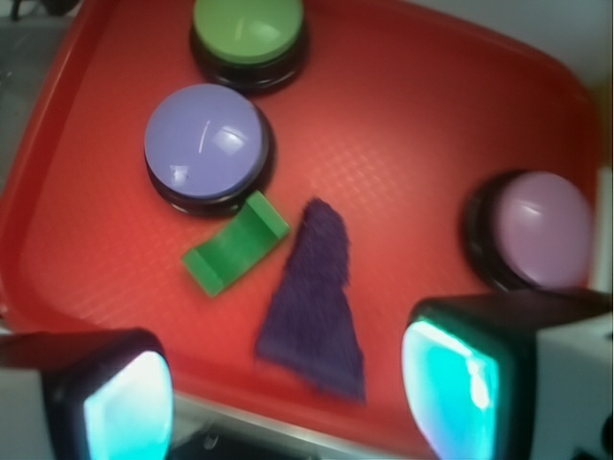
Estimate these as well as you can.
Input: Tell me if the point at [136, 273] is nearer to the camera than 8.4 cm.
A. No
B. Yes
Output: A. No
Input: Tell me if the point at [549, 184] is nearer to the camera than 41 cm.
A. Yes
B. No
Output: A. Yes
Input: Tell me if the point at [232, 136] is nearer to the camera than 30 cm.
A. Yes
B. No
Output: A. Yes
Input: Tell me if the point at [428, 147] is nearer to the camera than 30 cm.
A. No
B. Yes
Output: B. Yes
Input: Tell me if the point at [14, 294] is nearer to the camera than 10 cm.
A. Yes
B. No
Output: B. No
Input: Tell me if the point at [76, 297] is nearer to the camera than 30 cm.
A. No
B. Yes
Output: B. Yes
